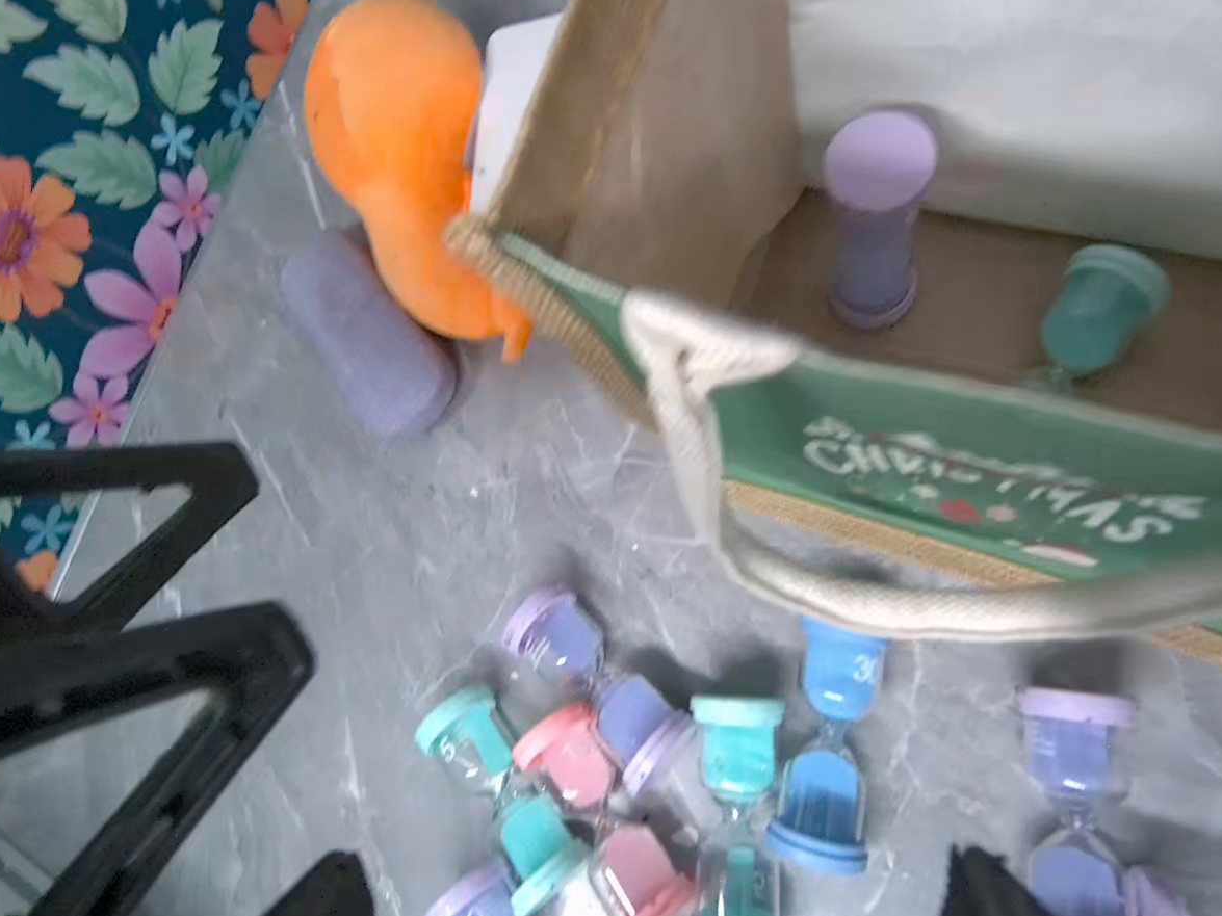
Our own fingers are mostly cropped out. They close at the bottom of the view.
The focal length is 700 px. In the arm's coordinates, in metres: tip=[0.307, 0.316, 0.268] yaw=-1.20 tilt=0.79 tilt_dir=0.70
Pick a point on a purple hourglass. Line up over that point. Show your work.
Purple hourglass: pixel (880, 219)
Where the gripper would land: (801, 769)
Offset right in the picture ≈ 0.049 m
Offset up in the picture ≈ 0.199 m
Picture right, in the arm's axes = (cos(yaw), sin(yaw)) = (cos(-1.20), sin(-1.20)) = (0.362, -0.932)
Picture up, in the arm's axes = (-sin(yaw), cos(yaw)) = (0.932, 0.362)
Move = offset right × picture right + offset up × picture up = 0.049 × (0.362, -0.932) + 0.199 × (0.932, 0.362) = (0.203, 0.026) m
New position = tip + move = (0.307, 0.316) + (0.203, 0.026) = (0.510, 0.342) m
Distance to move = √(0.203² + 0.026²) = 0.205 m
Lined up to begin with (within 0.02 m)? 0.205 ≥ 0.02, so no
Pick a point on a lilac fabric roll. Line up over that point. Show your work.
Lilac fabric roll: pixel (367, 338)
Where the gripper would land: (801, 769)
Offset right in the picture ≈ -0.237 m
Offset up in the picture ≈ 0.223 m
Picture right, in the arm's axes = (cos(yaw), sin(yaw)) = (cos(-1.20), sin(-1.20)) = (0.362, -0.932)
Picture up, in the arm's axes = (-sin(yaw), cos(yaw)) = (0.932, 0.362)
Move = offset right × picture right + offset up × picture up = -0.237 × (0.362, -0.932) + 0.223 × (0.932, 0.362) = (0.122, 0.302) m
New position = tip + move = (0.307, 0.316) + (0.122, 0.302) = (0.429, 0.618) m
Distance to move = √(0.122² + 0.302²) = 0.326 m
Lined up to begin with (within 0.02 m)? 0.326 ≥ 0.02, so no
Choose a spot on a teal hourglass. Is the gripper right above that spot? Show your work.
Teal hourglass: pixel (1100, 307)
Where the gripper would land: (801, 769)
Offset right in the picture ≈ 0.140 m
Offset up in the picture ≈ 0.183 m
Picture right, in the arm's axes = (cos(yaw), sin(yaw)) = (cos(-1.20), sin(-1.20)) = (0.362, -0.932)
Picture up, in the arm's axes = (-sin(yaw), cos(yaw)) = (0.932, 0.362)
Move = offset right × picture right + offset up × picture up = 0.140 × (0.362, -0.932) + 0.183 × (0.932, 0.362) = (0.221, -0.064) m
New position = tip + move = (0.307, 0.316) + (0.221, -0.064) = (0.528, 0.252) m
Distance to move = √(0.221² + (-0.064)²) = 0.230 m
Lined up (within 0.02 m)? 0.230 ≥ 0.02, so no
